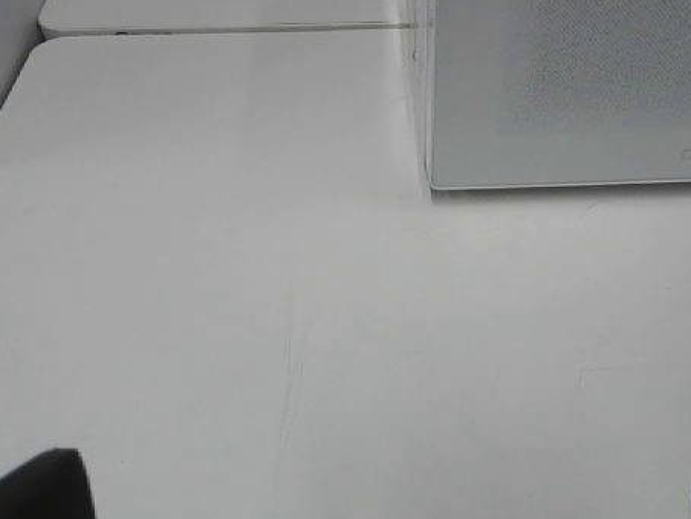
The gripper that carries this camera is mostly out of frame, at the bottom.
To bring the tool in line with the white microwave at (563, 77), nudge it right.
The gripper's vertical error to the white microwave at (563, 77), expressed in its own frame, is 3.8 cm up.
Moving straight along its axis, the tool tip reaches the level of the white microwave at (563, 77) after 38.5 cm.
